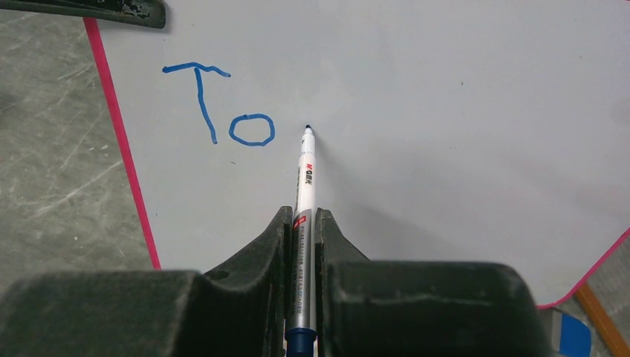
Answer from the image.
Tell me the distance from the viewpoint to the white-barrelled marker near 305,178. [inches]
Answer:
Around 6.2 in.
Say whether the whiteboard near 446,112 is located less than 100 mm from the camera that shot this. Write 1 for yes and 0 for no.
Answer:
0
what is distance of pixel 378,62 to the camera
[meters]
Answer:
Around 0.190 m.
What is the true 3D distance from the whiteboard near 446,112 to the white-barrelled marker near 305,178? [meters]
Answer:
Around 0.114 m.
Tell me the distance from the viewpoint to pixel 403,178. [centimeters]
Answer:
Around 24.0 cm.
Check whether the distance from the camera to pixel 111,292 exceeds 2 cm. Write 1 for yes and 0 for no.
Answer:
1
